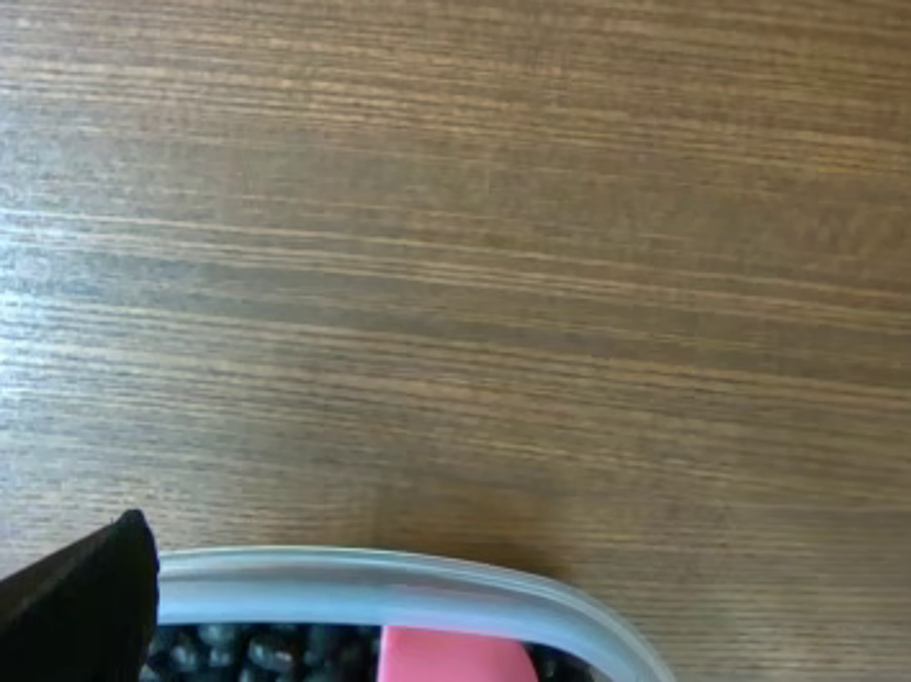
| L/R of the pink scoop w.r.t. gripper | left |
| the pink scoop forward offset from fingertips along the gripper's pointing direction (cm) | 4.8 |
